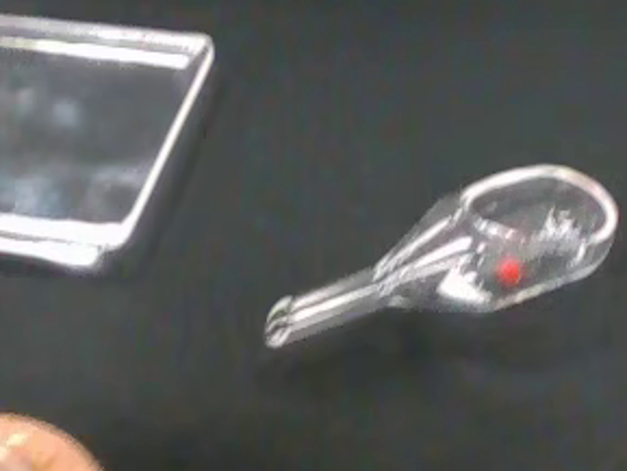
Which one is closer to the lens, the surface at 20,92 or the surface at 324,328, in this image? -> The surface at 324,328
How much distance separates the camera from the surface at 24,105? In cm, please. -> ~46.2 centimeters
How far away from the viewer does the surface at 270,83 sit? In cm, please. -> ~45.8 centimeters
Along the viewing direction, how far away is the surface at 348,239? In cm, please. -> ~40.7 centimeters
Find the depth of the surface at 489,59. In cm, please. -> ~45.2 centimeters
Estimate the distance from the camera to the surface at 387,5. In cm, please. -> ~47.7 centimeters
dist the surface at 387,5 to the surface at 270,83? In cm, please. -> ~5.4 centimeters
